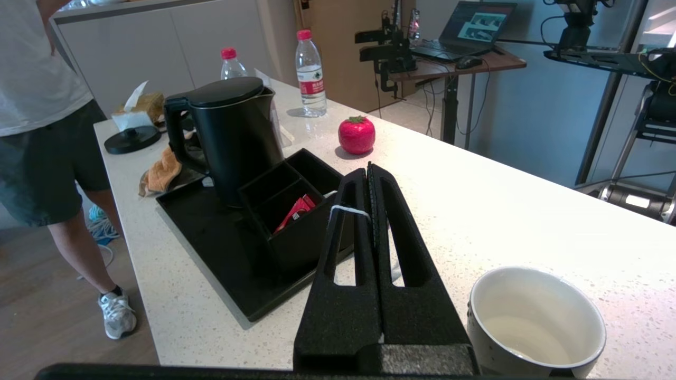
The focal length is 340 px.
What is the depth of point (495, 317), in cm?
28.5
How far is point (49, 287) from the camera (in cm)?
170.1
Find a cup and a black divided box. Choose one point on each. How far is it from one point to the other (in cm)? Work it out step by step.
Cup: at (536, 328), depth ≈ 27.0 cm
Black divided box: at (261, 260), depth ≈ 46.7 cm
Offset across the image ≈ 26.5 cm
Depth offset = 46.7 - 27.0 = 19.7 cm
Straight-line distance = √(offset across the image² + depth offset²) = √(26.5² + 19.7²) = 33.0 cm
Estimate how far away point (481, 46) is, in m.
1.422
